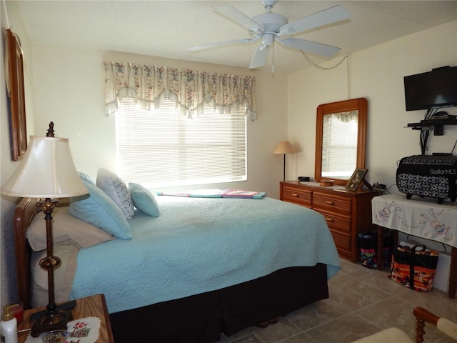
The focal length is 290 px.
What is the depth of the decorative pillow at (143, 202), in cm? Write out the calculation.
Edge pixels: (129, 183), (158, 216)
Actual span ≈ 36.4 cm
Apparent span = √((158 − 129)² + (216 − 183)²) = 44 px
Depth = focal length × actual span / apparent span = 290 × 36.4 / 44 = 239.9 cm
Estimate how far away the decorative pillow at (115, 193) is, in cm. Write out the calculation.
Edge pixels: (97, 171), (134, 212)
Actual span ≈ 41.9 cm
Apparent span = √((134 − 97)² + (212 − 171)²) = 55 px
Depth = focal length × actual span / apparent span = 290 × 41.9 / 55 = 220.9 cm
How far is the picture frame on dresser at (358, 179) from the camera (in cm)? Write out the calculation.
Edge pixels: (363, 168), (349, 190)
Actual span ≈ 30.6 cm
Apparent span = √((363 − 349)² + (190 − 168)²) = 26 px
Depth = focal length × actual span / apparent span = 290 × 30.6 / 26 = 341.3 cm
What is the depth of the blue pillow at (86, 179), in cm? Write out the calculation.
Edge pixels: (77, 172), (95, 184)
Actual span ≈ 16.5 cm
Apparent span = √((95 − 77)² + (184 − 172)²) = 22 px
Depth = focal length × actual span / apparent span = 290 × 16.5 / 22 = 217.5 cm
